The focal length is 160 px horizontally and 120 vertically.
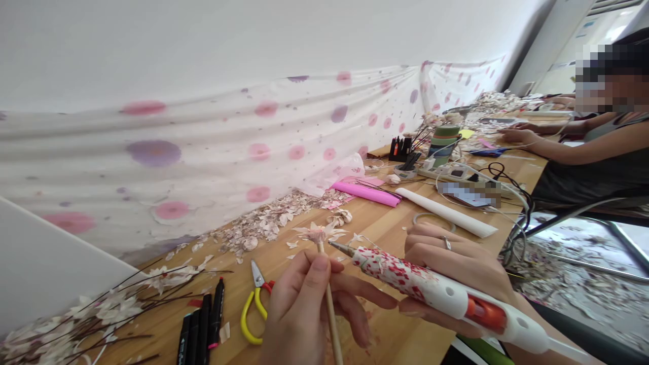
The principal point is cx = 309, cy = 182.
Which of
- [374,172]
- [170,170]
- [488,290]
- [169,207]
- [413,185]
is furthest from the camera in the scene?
[374,172]

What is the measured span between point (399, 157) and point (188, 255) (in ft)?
3.231

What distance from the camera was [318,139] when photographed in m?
0.645

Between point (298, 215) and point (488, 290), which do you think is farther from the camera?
point (298, 215)

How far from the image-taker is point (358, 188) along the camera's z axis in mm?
599

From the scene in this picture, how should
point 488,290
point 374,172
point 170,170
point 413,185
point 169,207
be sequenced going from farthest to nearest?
point 374,172 → point 413,185 → point 169,207 → point 170,170 → point 488,290

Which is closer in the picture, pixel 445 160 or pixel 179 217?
pixel 179 217

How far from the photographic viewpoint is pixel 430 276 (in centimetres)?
10.8

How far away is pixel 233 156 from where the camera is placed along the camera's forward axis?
0.481 metres

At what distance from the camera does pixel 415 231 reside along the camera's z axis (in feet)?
0.522

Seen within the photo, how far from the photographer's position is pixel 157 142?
369 millimetres

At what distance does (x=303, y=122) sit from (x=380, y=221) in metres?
0.497

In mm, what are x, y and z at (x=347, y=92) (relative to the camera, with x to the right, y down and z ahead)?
(147, -464, 618)

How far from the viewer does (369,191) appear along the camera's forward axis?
1.895 feet

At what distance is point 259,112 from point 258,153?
156mm

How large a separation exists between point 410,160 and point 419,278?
699 mm

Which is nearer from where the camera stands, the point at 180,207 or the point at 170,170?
the point at 170,170

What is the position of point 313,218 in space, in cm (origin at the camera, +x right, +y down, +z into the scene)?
(1.3, 15.4, 52.3)

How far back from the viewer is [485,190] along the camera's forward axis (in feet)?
1.612

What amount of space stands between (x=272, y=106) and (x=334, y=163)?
0.402 metres

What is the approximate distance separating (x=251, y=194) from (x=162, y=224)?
0.882 ft

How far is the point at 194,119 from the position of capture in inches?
15.28

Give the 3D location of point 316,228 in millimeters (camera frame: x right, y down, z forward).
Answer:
(6, 58, 156)
